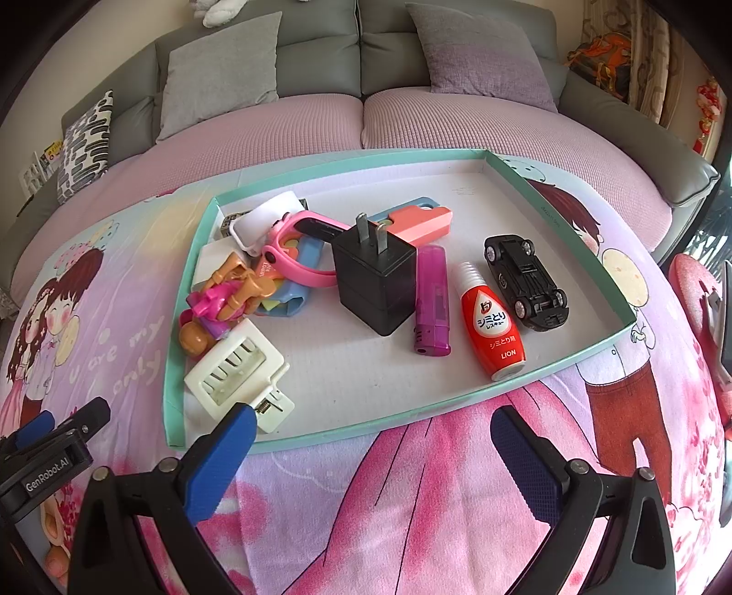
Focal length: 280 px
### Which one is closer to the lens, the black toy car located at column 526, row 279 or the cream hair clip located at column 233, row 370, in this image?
Going with the cream hair clip.

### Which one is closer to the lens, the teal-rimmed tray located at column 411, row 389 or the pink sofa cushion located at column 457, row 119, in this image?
Going with the teal-rimmed tray.

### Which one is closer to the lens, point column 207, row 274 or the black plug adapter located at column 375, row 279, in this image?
Going with the black plug adapter located at column 375, row 279.

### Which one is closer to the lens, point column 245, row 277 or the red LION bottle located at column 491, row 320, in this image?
Going with point column 245, row 277.

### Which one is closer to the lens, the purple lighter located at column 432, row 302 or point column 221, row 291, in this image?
Going with point column 221, row 291.

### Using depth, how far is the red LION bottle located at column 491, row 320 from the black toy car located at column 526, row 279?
I get 40 mm.

